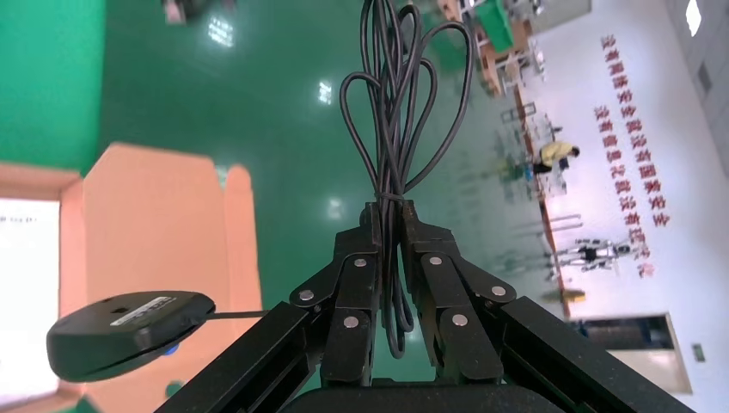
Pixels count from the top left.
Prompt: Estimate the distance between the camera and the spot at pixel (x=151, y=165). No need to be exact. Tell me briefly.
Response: 46 centimeters.

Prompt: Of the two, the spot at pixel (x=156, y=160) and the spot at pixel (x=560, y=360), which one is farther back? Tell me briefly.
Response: The spot at pixel (x=156, y=160), I'd say.

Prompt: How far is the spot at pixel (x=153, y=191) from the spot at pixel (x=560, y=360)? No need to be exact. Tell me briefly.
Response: approx 49 centimeters

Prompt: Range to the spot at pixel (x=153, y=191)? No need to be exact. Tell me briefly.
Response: Roughly 46 centimeters from the viewpoint.

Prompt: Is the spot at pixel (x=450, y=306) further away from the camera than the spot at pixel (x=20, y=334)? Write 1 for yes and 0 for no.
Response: 0

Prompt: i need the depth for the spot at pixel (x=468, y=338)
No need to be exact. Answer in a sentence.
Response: I'd estimate 8 centimeters.

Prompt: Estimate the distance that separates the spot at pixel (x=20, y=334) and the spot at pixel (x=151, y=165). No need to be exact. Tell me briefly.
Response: Looks like 22 centimeters.

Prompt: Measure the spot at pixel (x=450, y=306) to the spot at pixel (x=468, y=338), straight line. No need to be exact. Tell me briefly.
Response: Just about 1 centimeter.

